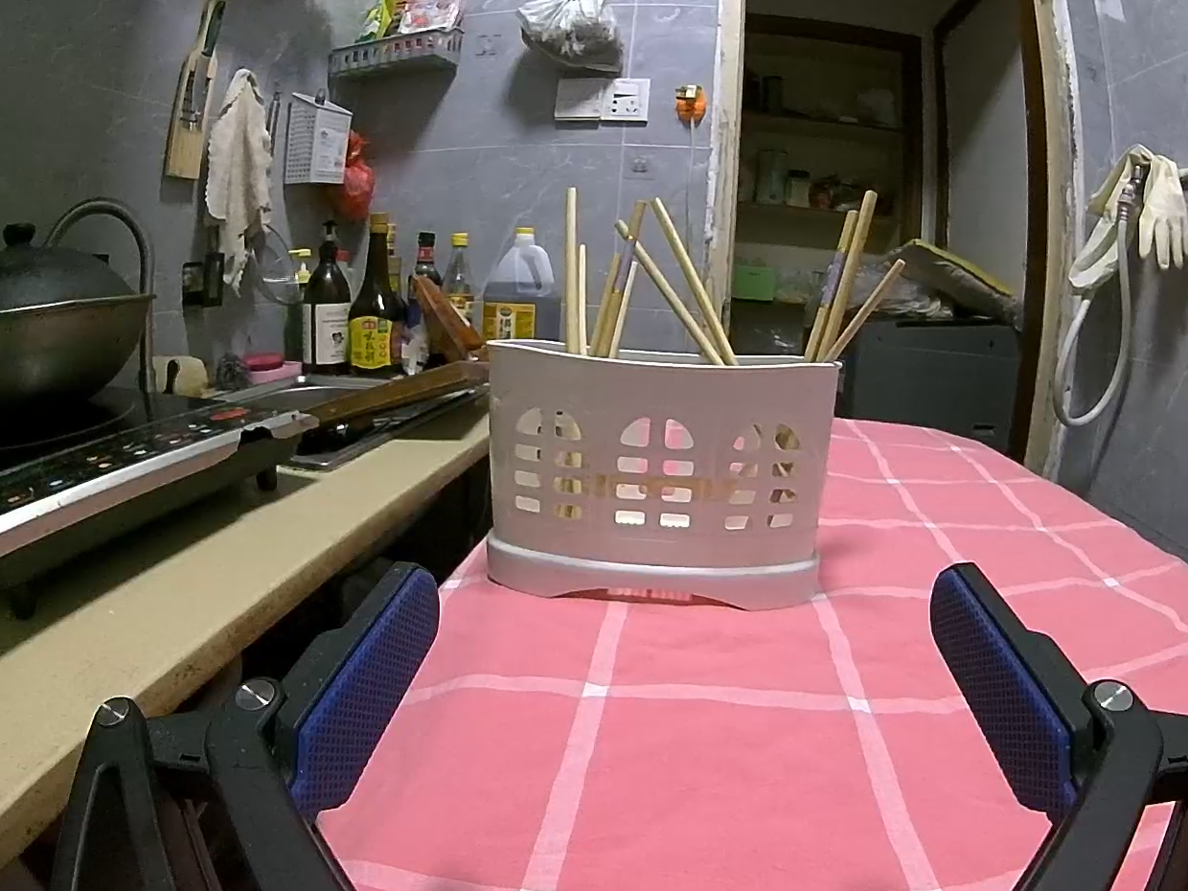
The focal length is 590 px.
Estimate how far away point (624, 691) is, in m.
0.212
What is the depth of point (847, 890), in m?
0.116
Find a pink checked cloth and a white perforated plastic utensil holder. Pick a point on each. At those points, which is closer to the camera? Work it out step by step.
Pink checked cloth: pixel (598, 799), depth ≈ 15.3 cm
White perforated plastic utensil holder: pixel (646, 470), depth ≈ 27.9 cm
Comparison: 15.3 < 27.9
Closer: pink checked cloth
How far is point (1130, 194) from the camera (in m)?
0.779
